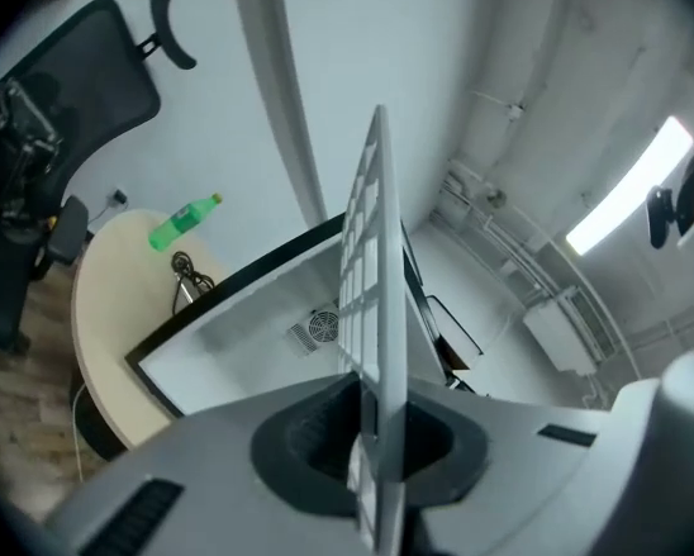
[request] What's the as-the-crow-flies distance from the spot at pixel (x=504, y=370) to the spot at pixel (x=412, y=308) in centimeters?
[reply] 233 centimetres
[request] Need depth of the spot at pixel (x=504, y=370) from the camera. I need it in centimeters.
[reply] 161 centimetres
[request] The spot at pixel (x=504, y=256): less than 300 centimetres from camera?
[reply] yes
